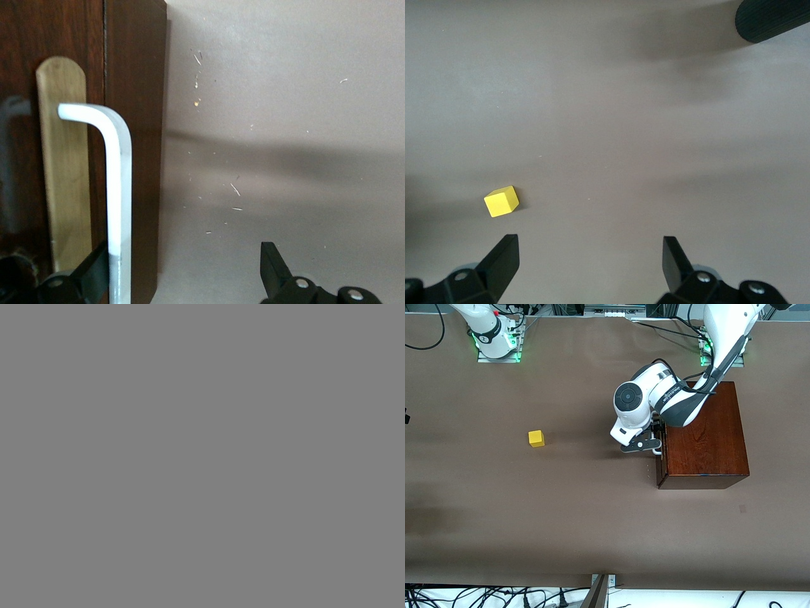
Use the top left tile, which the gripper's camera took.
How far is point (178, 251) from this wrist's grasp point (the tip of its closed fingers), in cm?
15.6

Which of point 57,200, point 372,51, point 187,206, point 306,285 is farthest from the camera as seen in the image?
point 187,206

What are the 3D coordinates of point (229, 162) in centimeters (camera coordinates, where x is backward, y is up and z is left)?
(-26.7, -0.8, -2.7)

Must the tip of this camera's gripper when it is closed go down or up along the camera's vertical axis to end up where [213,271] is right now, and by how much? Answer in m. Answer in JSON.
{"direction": "down", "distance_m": 0.083}

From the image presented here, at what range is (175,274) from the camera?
0.316 m

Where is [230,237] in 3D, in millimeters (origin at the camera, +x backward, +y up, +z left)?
(-288, -97, -30)

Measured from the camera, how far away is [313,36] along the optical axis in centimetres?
22.2

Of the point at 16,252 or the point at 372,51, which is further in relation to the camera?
the point at 372,51

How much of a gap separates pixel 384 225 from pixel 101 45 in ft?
0.984

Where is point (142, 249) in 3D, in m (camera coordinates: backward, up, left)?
(-0.258, -0.100, 0.065)

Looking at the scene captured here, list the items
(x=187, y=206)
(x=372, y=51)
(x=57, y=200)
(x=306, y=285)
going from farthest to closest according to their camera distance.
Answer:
1. (x=187, y=206)
2. (x=372, y=51)
3. (x=57, y=200)
4. (x=306, y=285)

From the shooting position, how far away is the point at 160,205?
0.973ft

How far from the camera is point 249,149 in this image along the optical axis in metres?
0.259

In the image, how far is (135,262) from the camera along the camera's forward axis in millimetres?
244

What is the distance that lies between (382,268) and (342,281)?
0.141 ft

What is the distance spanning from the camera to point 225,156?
0.266 meters

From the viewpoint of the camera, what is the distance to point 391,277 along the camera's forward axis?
25.9 centimetres

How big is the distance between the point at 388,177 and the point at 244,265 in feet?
0.592

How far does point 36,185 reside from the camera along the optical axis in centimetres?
11.9

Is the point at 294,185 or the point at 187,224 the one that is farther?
the point at 187,224

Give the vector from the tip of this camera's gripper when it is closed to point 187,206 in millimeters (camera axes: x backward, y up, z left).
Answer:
(-125, 2, 9)

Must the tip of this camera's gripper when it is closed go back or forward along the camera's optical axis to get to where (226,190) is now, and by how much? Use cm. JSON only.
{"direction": "forward", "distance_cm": 11.1}

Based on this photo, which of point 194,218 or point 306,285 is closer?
point 306,285

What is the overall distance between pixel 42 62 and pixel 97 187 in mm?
78

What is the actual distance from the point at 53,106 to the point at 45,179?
1.44 inches

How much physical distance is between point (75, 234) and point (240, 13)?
0.228m

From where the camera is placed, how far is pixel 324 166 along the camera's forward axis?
9.72 inches
